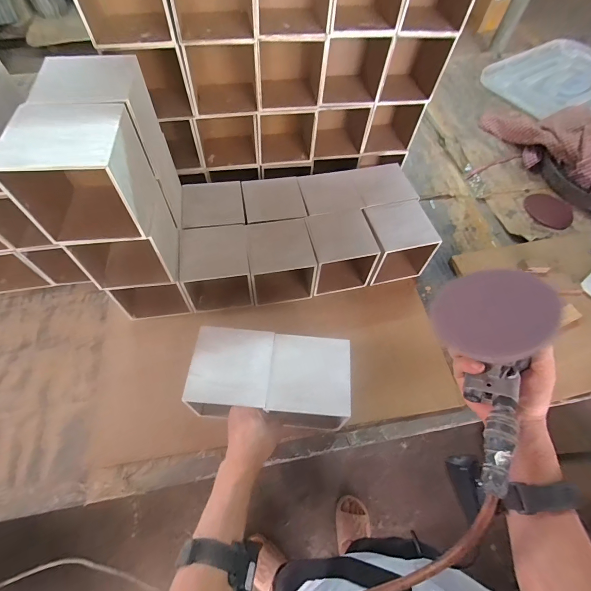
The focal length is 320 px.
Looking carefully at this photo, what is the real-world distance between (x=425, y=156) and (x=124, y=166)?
0.819m

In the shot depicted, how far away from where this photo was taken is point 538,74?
1167 millimetres

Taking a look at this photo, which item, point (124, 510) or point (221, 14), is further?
point (124, 510)

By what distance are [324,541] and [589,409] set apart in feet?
4.301

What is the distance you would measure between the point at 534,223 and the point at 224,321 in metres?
0.770

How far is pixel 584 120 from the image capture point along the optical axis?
821mm

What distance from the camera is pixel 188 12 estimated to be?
0.503m

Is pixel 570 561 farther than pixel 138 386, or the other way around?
pixel 138 386

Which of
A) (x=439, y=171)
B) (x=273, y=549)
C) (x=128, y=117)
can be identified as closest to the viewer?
(x=128, y=117)

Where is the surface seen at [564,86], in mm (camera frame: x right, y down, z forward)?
(948, -735, 1132)

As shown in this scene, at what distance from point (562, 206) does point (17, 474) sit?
123.9 centimetres

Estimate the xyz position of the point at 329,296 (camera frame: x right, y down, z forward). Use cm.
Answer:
(6.9, 0.3, 64.4)

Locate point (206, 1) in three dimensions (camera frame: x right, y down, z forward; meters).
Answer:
(-0.138, -0.456, 0.499)

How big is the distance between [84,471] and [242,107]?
643 mm

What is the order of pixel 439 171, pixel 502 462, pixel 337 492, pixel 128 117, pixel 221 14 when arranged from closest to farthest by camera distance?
pixel 502 462
pixel 128 117
pixel 221 14
pixel 439 171
pixel 337 492

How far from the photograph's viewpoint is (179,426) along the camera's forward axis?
0.522m

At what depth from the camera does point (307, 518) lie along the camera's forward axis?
1092 millimetres

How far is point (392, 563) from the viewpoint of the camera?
37.4 cm

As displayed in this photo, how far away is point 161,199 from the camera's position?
48.0 centimetres

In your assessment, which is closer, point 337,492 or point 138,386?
point 138,386

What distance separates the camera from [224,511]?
14.17 inches

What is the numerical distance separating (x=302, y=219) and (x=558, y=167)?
0.741 meters

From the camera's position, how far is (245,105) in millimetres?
572
